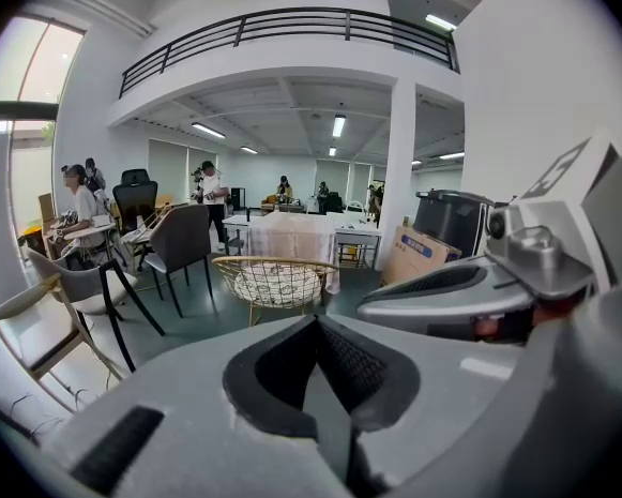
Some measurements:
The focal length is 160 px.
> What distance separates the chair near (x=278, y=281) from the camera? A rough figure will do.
Around 32 inches.
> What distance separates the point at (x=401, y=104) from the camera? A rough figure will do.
Around 48 inches.
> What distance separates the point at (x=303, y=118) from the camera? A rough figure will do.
Around 114 inches.
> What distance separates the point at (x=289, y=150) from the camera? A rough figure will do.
Around 196 inches.
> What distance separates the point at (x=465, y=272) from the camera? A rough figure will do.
Around 4 inches.
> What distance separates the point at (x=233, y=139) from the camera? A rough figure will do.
Around 165 inches.
